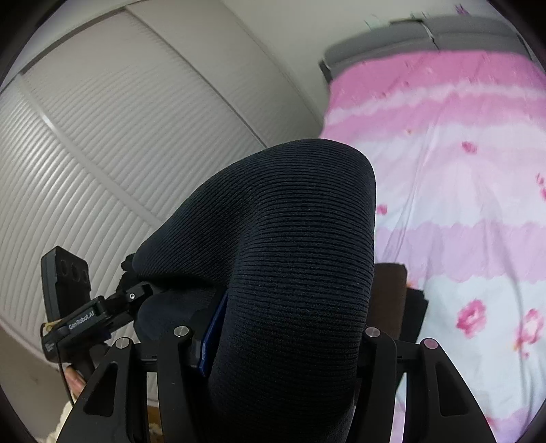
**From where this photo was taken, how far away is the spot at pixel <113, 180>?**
roughly 781 millimeters

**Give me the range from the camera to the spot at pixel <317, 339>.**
roughly 69 millimeters

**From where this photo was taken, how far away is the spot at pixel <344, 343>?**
roughly 69 millimeters

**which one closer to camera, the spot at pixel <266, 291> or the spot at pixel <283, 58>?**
the spot at pixel <266, 291>

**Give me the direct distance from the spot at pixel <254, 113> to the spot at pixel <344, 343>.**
roughly 1693 millimeters

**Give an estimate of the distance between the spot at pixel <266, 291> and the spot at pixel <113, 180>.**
roughly 1095 millimeters

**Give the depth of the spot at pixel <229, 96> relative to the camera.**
roughly 1267 millimeters

